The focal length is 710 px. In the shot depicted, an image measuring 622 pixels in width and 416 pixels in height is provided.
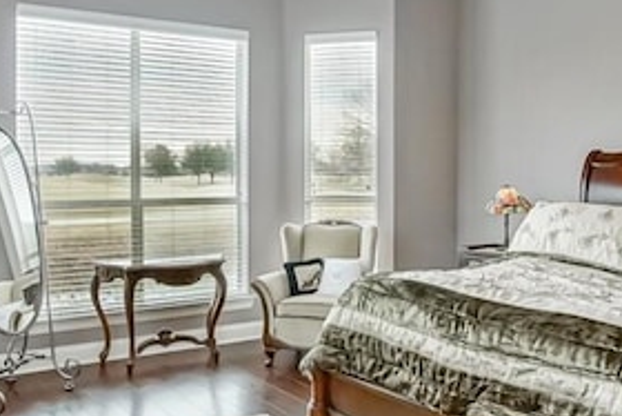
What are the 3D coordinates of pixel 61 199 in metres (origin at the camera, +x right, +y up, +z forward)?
(-1.73, 0.06, 4.81)

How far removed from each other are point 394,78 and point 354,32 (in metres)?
0.48

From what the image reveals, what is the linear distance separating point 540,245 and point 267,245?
2.19m

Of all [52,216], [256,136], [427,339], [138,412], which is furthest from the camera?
[256,136]

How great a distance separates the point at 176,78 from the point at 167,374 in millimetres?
2147

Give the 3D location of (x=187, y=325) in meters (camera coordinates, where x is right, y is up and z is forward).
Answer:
(-0.95, -0.88, 5.40)

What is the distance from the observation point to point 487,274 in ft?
12.1

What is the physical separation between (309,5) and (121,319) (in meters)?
2.83

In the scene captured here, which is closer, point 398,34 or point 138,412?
point 138,412

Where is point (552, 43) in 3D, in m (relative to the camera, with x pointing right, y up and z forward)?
(1.71, 1.19, 5.24)

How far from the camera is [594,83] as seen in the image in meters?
4.99

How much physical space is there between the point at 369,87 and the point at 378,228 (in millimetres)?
1097

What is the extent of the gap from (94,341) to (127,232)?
0.80m

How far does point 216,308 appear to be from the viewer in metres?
5.09

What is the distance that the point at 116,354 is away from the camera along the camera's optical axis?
197 inches

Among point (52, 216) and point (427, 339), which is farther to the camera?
point (52, 216)

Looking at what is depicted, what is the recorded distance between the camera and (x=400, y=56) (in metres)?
5.56

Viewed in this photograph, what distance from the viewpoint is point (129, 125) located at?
5.10m

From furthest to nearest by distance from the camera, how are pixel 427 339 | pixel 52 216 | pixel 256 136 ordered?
pixel 256 136 > pixel 52 216 > pixel 427 339

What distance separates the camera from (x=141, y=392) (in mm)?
4305

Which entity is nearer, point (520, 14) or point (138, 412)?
point (138, 412)

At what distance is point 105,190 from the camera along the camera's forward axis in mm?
5008

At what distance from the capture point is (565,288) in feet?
11.1
